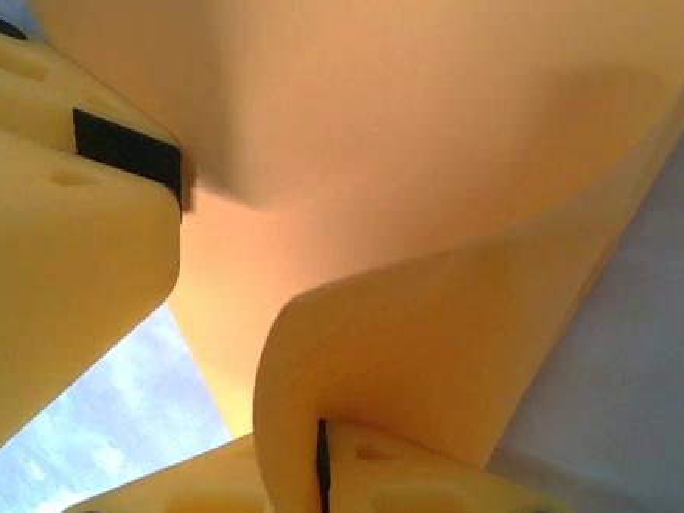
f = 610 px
Range to the surface at 481,92? 0.063 metres
the depth at the surface at 362,146? 0.074 metres
Need depth of the surface at 219,252 from the camera. 0.097 metres
